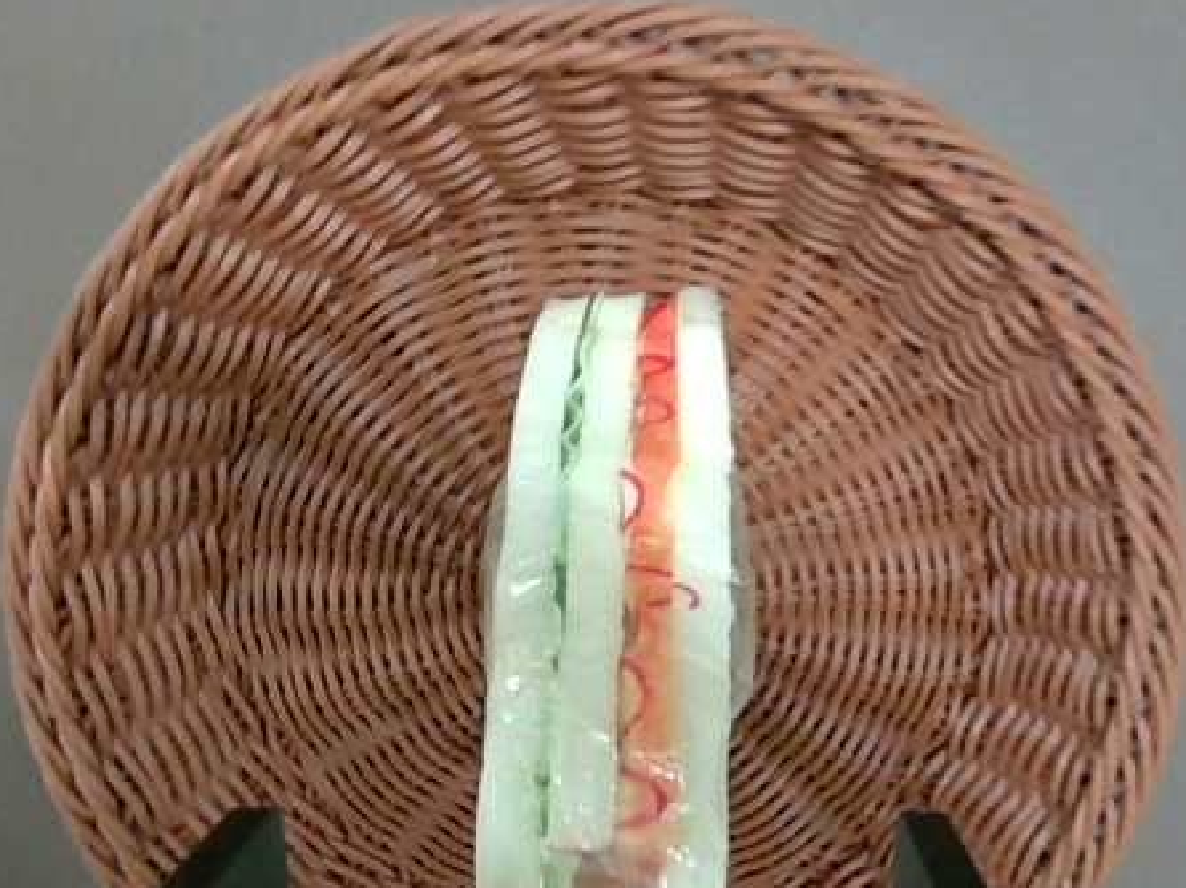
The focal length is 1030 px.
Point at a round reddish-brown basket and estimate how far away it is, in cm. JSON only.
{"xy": [261, 445], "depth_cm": 29.4}
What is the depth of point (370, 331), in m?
0.288
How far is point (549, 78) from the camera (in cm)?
24.0
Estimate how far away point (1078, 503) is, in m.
0.262
